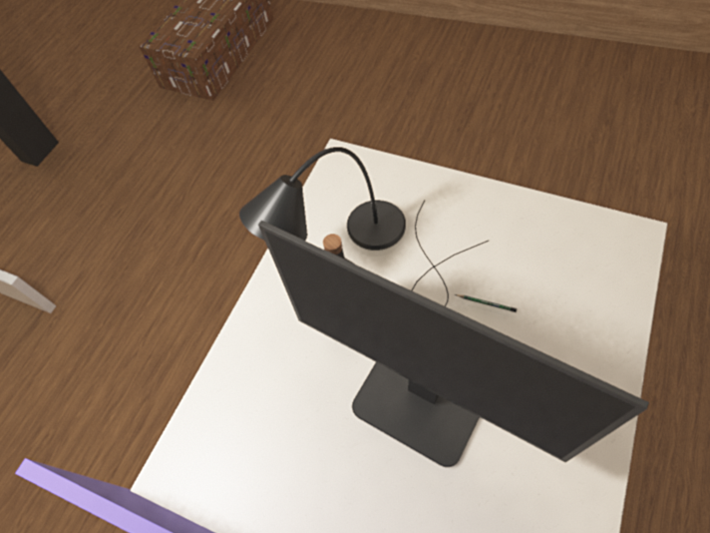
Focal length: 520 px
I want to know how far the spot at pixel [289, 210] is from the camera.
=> Seen from the camera, the spot at pixel [289, 210] lies at a depth of 87 centimeters.
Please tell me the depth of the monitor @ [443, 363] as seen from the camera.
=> The distance from the camera to the monitor @ [443, 363] is 74 centimeters.
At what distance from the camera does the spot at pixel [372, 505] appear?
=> Relative to the camera, the spot at pixel [372, 505] sits at a depth of 89 centimeters.
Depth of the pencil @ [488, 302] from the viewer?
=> The camera sees the pencil @ [488, 302] at a depth of 106 centimeters.
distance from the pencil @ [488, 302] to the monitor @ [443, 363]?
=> Measured point to point, the pencil @ [488, 302] and the monitor @ [443, 363] are 36 centimeters apart.
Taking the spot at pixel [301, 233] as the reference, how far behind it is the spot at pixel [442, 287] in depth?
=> The difference in camera distance, the spot at pixel [442, 287] minus the spot at pixel [301, 233], is 19 centimeters.
